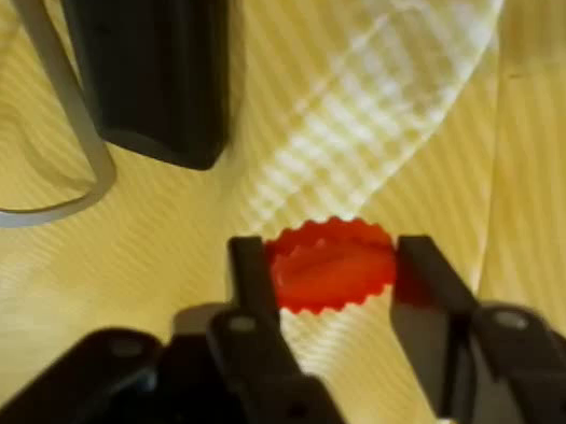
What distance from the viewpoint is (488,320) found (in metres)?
0.132

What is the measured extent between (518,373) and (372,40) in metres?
0.124

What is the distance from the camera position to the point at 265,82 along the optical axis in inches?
9.04

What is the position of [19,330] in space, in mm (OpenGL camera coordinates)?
(-194, -88, -568)

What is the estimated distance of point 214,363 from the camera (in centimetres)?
12.1

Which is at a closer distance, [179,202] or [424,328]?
[424,328]

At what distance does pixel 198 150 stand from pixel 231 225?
0.103 feet

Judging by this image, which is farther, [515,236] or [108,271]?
[108,271]

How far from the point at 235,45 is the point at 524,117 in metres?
0.096

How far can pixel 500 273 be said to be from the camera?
32.0 cm

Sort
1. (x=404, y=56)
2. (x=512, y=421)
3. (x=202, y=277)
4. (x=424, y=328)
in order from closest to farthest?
1. (x=512, y=421)
2. (x=424, y=328)
3. (x=404, y=56)
4. (x=202, y=277)

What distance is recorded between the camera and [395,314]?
0.575 feet

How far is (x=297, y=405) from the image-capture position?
9.9 cm

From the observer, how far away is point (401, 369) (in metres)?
0.435

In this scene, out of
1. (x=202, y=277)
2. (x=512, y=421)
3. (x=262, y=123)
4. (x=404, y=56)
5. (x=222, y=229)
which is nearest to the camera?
(x=512, y=421)

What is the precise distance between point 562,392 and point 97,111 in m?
0.223

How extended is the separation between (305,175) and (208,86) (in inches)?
1.84

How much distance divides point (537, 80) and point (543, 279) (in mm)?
97

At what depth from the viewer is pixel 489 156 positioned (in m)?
0.272

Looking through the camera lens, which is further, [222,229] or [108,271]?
[108,271]

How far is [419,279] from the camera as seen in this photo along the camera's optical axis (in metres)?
0.155

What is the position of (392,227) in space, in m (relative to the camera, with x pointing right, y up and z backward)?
(0.043, -0.006, -0.326)

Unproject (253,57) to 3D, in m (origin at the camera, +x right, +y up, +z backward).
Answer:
(-0.009, 0.044, -0.225)
